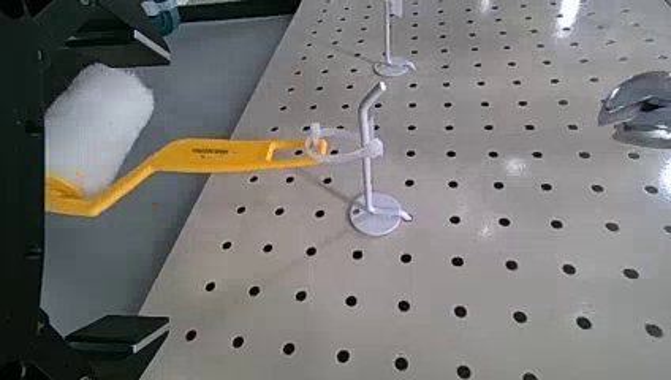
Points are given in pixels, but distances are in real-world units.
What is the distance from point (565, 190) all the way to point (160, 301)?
0.26m

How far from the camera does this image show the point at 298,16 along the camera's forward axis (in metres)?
0.44

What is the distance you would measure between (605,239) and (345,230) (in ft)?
0.49

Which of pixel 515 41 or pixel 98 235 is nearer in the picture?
pixel 98 235

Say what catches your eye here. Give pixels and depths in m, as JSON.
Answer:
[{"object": "white hook", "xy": [367, 151], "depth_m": 0.169}]

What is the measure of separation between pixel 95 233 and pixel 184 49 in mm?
317

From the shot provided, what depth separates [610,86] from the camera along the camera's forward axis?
27.0 cm

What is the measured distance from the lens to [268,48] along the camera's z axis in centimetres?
45.4

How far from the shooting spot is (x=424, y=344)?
17.0 cm

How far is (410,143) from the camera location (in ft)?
0.86

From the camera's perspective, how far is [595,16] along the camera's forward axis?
0.34 meters

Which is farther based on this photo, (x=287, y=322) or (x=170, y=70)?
(x=170, y=70)

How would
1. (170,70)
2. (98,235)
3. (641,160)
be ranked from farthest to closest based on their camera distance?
(170,70) > (98,235) > (641,160)

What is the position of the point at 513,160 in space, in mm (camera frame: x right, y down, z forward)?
(122, -22, 236)

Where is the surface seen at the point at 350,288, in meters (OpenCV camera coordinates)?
(0.008, 0.055, 0.194)

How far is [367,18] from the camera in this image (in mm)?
405

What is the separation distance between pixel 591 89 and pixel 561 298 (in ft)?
0.62

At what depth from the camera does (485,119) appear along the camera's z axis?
0.27 m
